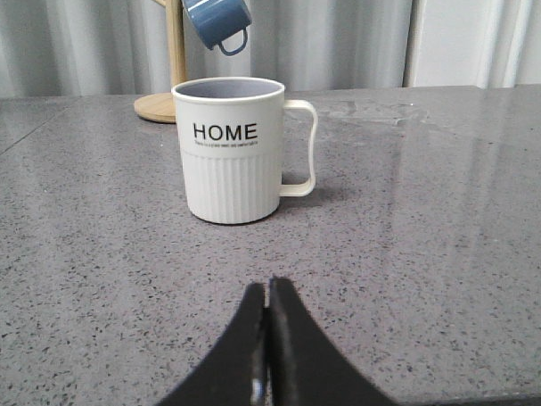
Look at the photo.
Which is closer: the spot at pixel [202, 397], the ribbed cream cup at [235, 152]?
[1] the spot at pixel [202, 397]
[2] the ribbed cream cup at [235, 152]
1
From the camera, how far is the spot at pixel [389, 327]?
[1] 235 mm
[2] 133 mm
1
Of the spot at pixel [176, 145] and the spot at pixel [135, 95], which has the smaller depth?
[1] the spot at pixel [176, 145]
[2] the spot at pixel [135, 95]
1
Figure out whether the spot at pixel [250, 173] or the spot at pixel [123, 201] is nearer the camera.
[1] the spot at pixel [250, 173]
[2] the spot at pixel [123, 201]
1
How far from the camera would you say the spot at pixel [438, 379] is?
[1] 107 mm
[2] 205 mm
2
